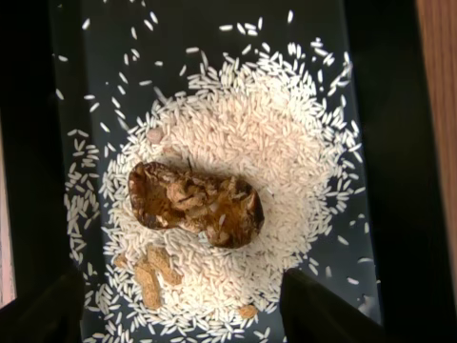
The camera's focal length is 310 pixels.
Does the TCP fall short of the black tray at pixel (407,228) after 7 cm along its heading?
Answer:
No
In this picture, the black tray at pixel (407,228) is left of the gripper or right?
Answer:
That's right.
